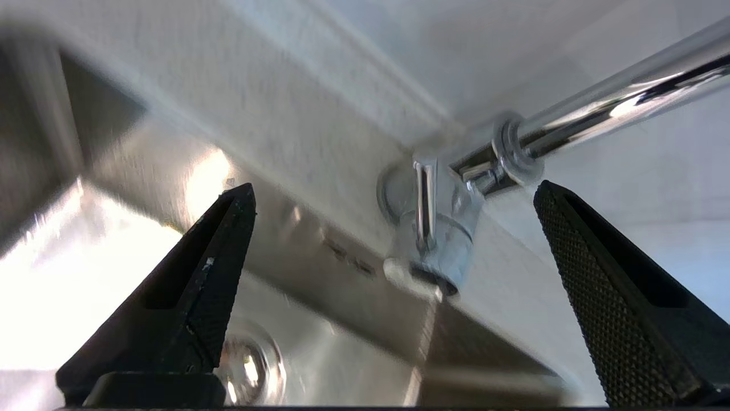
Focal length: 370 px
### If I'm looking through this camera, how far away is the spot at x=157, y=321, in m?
The camera's distance to the spot at x=157, y=321 comes out to 0.07 m.

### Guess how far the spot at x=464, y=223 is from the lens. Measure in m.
In camera coordinates, the spot at x=464, y=223 has a depth of 0.21 m.

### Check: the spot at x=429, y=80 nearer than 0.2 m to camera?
No

